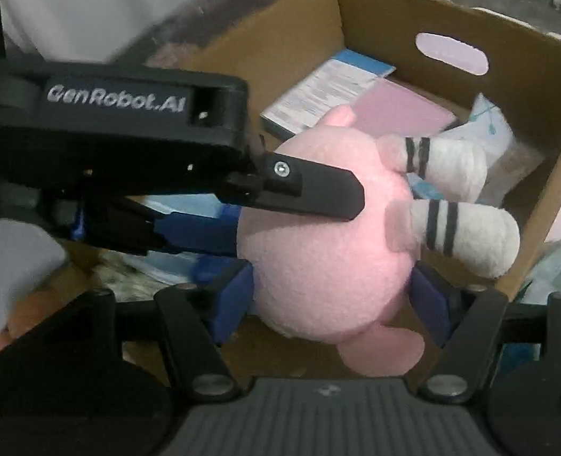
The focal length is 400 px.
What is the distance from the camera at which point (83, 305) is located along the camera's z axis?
8.7 centimetres

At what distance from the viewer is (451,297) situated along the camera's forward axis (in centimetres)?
9.8

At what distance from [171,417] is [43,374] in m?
0.027

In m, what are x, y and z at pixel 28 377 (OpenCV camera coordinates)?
(-0.046, 0.028, 0.058)

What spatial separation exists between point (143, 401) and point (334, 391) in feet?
0.100

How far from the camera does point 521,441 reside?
0.042 meters

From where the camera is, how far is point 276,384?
6.2cm

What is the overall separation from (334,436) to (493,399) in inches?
1.01

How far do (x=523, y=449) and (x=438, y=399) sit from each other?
1.8cm

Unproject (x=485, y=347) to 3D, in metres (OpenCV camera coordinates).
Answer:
(0.038, 0.024, 0.067)

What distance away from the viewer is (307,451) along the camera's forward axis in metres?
0.048

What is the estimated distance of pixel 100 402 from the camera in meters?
0.055

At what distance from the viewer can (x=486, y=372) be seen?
0.061 m

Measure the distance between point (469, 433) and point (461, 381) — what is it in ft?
0.042

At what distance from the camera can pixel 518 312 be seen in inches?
3.13

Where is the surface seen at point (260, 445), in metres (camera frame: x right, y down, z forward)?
(-0.004, 0.030, 0.049)

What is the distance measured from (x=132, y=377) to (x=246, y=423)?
0.022m

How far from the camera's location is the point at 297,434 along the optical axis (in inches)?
2.02
